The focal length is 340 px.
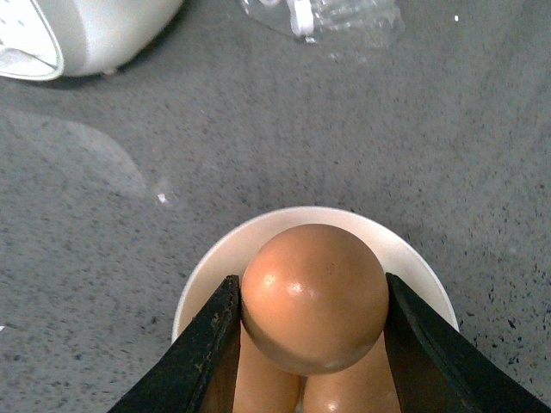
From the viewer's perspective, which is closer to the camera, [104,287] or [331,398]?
[331,398]

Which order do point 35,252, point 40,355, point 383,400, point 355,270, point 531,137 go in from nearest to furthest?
1. point 355,270
2. point 383,400
3. point 40,355
4. point 35,252
5. point 531,137

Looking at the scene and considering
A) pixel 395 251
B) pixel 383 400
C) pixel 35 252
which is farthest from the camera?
pixel 35 252

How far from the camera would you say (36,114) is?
0.308m

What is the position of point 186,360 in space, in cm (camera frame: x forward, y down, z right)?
(6.5, 2.9, -1.7)

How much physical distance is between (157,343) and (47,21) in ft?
0.801

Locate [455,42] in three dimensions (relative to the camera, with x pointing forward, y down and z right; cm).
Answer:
(33.0, -16.4, 17.4)

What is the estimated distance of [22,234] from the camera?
0.769 feet

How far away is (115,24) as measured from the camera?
11.24 inches

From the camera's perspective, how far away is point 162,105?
0.993 ft

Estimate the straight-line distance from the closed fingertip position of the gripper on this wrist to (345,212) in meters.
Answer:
0.076

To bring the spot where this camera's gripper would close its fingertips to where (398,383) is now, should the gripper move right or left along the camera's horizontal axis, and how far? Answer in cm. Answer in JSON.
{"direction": "right", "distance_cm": 2.3}

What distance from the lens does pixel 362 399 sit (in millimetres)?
126

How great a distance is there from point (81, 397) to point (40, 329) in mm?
50

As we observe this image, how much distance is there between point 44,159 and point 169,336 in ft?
0.625

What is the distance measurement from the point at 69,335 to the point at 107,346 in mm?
25

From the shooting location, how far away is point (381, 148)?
0.257m

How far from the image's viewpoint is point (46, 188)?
0.845 ft

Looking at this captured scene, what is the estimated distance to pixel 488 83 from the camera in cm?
29.3

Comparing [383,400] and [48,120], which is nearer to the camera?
[383,400]

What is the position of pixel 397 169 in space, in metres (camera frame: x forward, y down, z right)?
(0.245, -0.030, 0.087)

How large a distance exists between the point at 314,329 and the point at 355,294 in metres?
0.013

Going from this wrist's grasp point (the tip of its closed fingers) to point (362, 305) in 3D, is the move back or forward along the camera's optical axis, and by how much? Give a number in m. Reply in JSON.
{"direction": "back", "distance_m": 0.017}

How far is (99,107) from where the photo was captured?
308 millimetres

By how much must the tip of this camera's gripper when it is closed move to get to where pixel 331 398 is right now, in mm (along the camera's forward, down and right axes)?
(28, 48, 13)

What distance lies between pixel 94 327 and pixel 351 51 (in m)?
0.316
